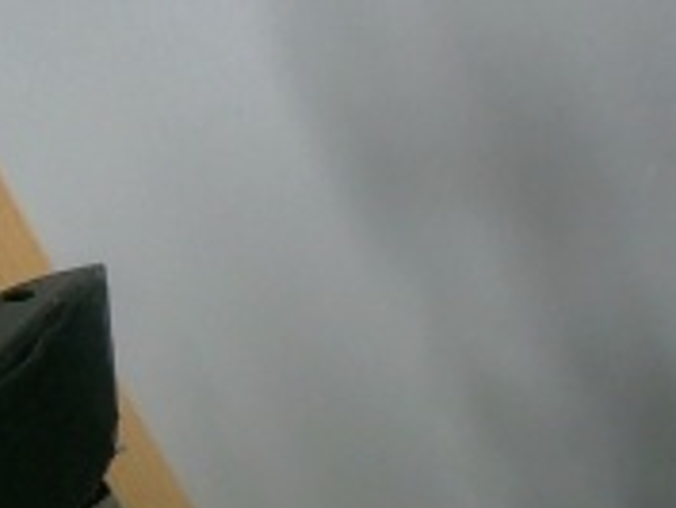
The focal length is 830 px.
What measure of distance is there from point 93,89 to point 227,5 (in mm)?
31

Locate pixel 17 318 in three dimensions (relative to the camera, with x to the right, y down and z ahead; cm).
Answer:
(-2.9, 0.6, 7.5)

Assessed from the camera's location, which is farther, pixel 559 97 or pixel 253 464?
pixel 253 464

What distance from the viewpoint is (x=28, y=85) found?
0.531 feet

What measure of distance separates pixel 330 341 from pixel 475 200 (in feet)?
0.13

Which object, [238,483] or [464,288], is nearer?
[464,288]

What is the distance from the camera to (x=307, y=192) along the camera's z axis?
0.509ft

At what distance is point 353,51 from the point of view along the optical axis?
0.478ft

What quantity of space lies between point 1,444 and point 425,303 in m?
0.10

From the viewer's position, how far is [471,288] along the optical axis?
15.3 centimetres

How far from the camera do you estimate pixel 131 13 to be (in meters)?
0.15

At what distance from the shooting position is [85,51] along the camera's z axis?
0.515 feet

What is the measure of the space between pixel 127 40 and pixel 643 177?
0.313 feet

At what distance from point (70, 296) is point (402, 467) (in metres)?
0.10

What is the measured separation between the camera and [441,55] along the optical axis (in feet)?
0.47

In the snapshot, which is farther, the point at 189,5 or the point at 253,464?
the point at 253,464

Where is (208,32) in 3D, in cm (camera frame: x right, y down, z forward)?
(-2.3, -4.0, 15.1)

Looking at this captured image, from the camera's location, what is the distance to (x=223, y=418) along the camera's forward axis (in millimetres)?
173

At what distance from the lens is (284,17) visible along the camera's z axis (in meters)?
0.15

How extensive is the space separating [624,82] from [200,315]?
0.298ft

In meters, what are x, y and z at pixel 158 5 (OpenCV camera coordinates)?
(-0.032, -0.045, 0.151)
